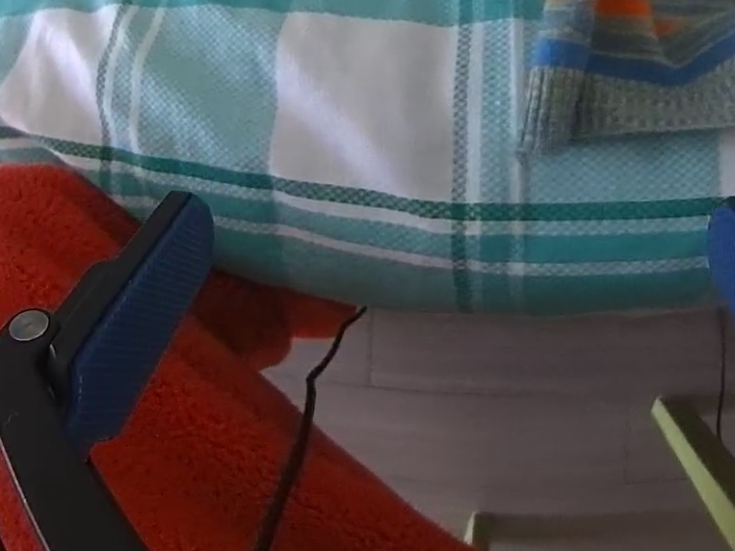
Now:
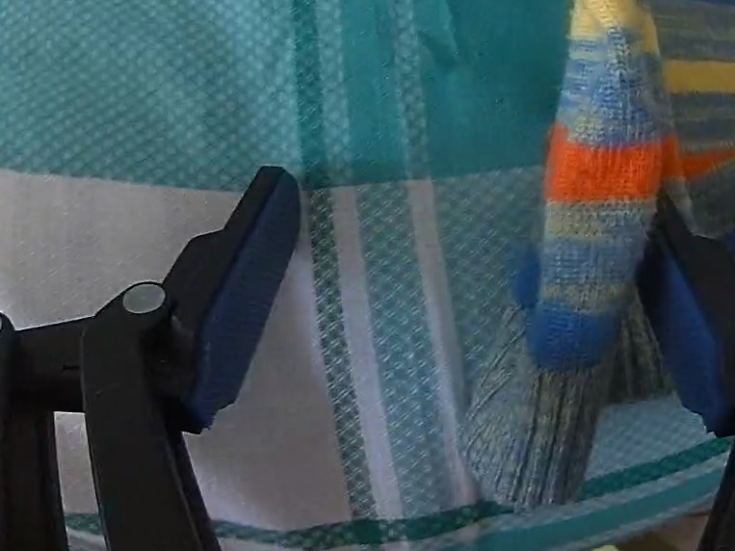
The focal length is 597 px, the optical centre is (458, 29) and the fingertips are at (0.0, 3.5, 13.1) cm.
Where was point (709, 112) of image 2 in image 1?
[690, 1]
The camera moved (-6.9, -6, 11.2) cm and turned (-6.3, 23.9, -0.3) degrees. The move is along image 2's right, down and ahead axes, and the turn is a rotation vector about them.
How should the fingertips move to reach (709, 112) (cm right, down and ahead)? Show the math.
In image 1: (690, 1)
Lens distortion: noticeable, but triangulation still works here
Corrected for the turn = (690, 1) rotated by (6.3, -23.9, 0.3) degrees = (431, -62)
Disparity in x = 431 − 709 = -278 px
Pixels from centre = 431 − 458 = -27 px
Depth = (focal length × move right − pixels from centre × move ahead) ÷ disparity = (597 × (-6.9) − (-27) × 11.2) ÷ (-278) = (-4119.3 − (-302.4)) ÷ (-278) = -3816.9 ÷ (-278) = 13.7 cm
Right of the camera ≈ 6.2 cm
Down from the camera ≈ 2.1 cm
Offset = (right, down, depth) − fingertips = (6.2, 2.1, 13.7) − (0.0, 3.5, 13.1) = (6.2, -1.4, 0.6) cm
If I closed now, would that point be between the fingertips? no
